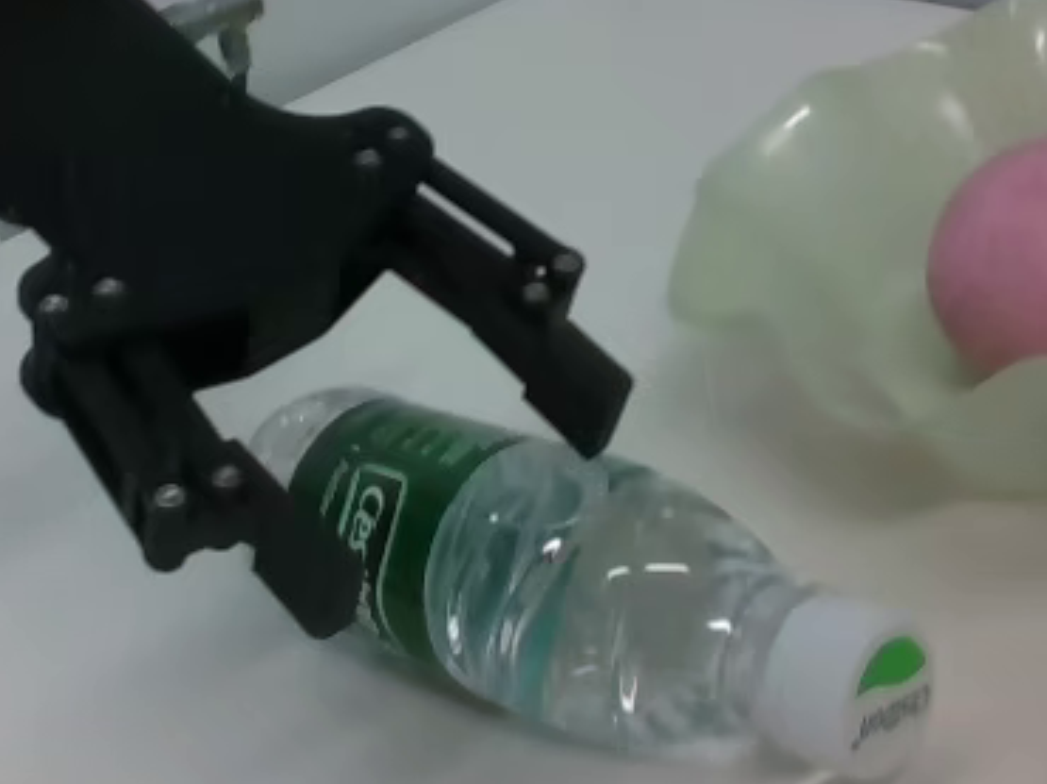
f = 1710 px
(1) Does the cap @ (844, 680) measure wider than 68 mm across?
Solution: No.
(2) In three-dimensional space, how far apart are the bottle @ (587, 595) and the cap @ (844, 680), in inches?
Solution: ~2.2 in.
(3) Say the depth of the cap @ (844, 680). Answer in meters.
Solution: ~0.308 m.
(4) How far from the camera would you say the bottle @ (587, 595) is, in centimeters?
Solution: ~34.6 cm.
